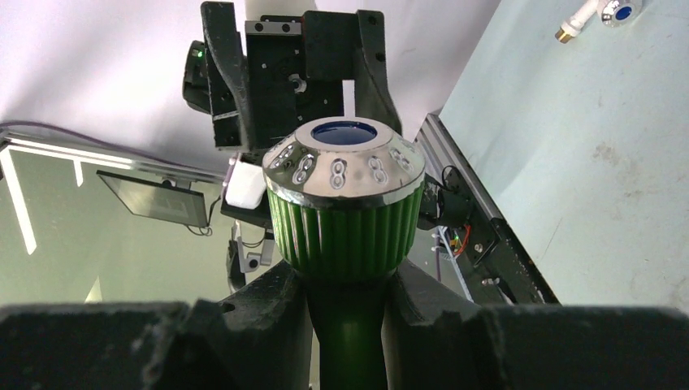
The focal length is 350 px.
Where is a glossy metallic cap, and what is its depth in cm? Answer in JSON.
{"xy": [343, 164], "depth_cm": 7.2}
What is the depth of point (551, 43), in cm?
52.5
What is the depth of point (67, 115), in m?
0.760
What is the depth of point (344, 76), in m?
0.273
